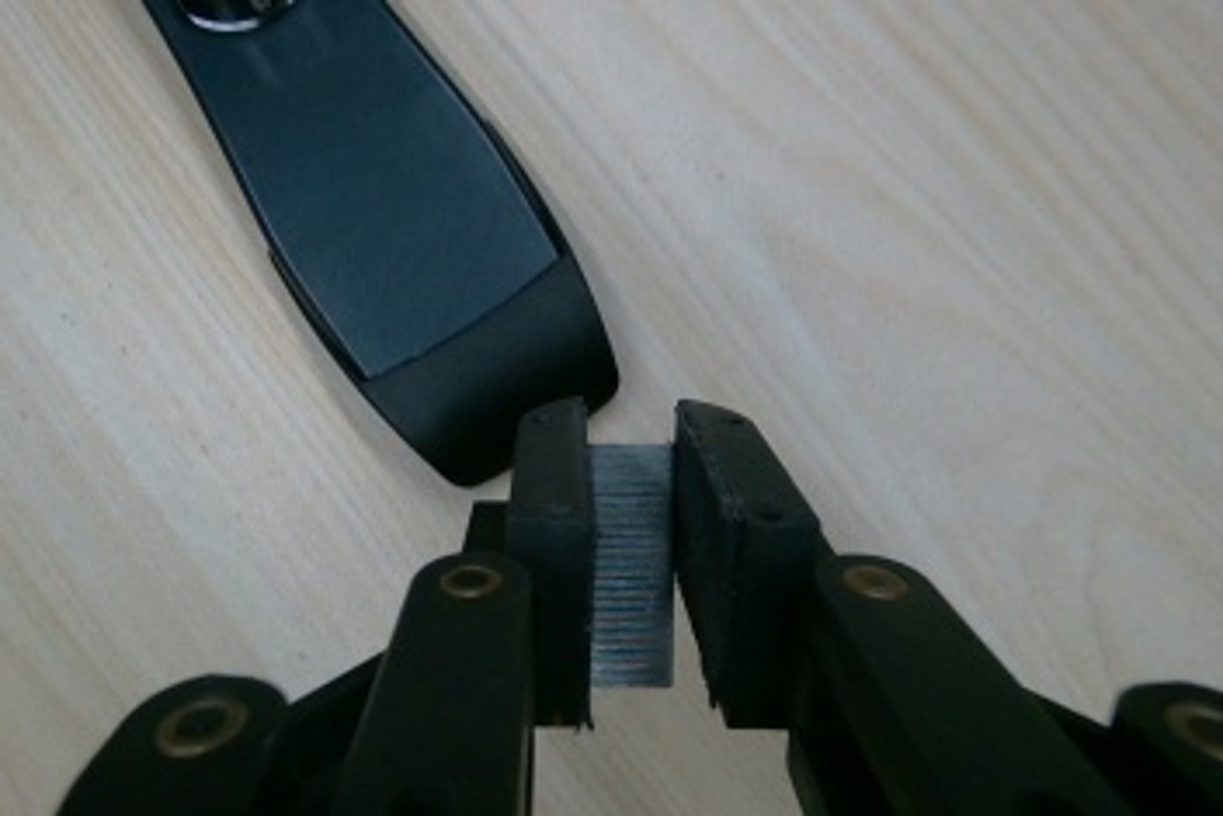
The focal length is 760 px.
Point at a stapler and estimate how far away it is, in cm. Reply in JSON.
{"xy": [387, 223], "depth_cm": 14.3}
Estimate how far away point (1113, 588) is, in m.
0.149
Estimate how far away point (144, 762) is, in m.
0.053
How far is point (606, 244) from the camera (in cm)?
15.7
